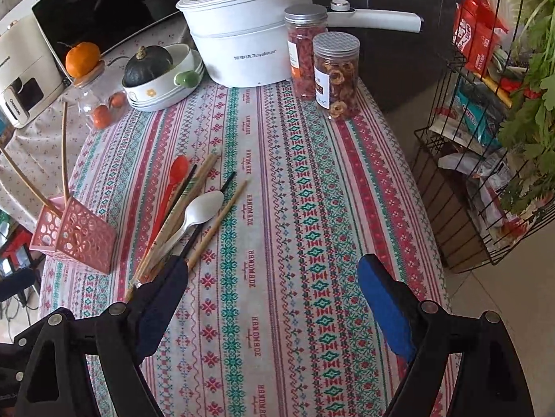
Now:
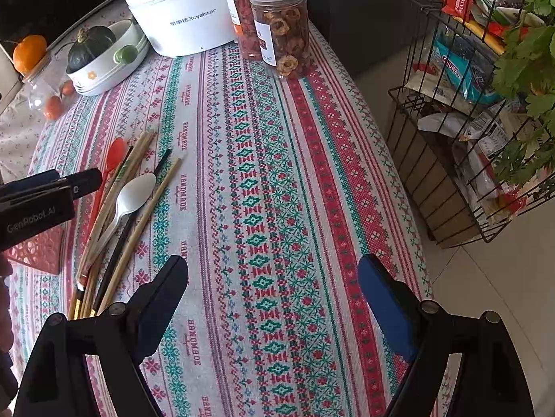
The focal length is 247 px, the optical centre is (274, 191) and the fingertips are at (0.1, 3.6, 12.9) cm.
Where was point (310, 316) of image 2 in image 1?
[357, 312]
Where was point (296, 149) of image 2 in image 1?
[346, 181]
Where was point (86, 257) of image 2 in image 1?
[150, 259]
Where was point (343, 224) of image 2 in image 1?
[383, 241]
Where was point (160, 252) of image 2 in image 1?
[228, 259]
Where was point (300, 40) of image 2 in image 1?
[350, 89]
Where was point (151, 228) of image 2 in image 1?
[219, 238]
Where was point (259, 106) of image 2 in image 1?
[314, 142]
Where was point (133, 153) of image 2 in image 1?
[199, 171]
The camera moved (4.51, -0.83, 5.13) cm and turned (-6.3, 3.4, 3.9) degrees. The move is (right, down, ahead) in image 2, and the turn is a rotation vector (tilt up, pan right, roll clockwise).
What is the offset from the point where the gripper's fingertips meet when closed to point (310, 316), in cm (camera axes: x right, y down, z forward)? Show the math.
In image 1: (357, 312)
Lens distortion: too large to triangulate
Depth by eye ~ 16.7 cm
Right of the camera ~ 2.7 cm
Down from the camera ~ 9.3 cm
From the fingertips = (right, down, depth) - fingertips = (2.7, 9.3, 16.7) - (0.1, 3.6, 12.9) = (2.6, 5.7, 3.8) cm
Is that point where the fingertips would close? no
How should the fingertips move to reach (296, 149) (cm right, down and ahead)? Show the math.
In image 1: (346, 181)
Lens distortion: too large to triangulate
Depth by eye ~ 23.1 cm
Right of the camera = (x - centre x) * depth / focal length = (296 - 274) * 23.1 / 247 = 2.1 cm
Down from the camera = (y - centre y) * depth / focal length = (149 - 191) * 23.1 / 247 = -3.9 cm
From the fingertips = (right, down, depth) - fingertips = (2.1, -3.9, 23.1) - (0.1, 3.6, 12.9) = (2.0, -7.5, 10.2) cm
Is that point where the fingertips would close? no
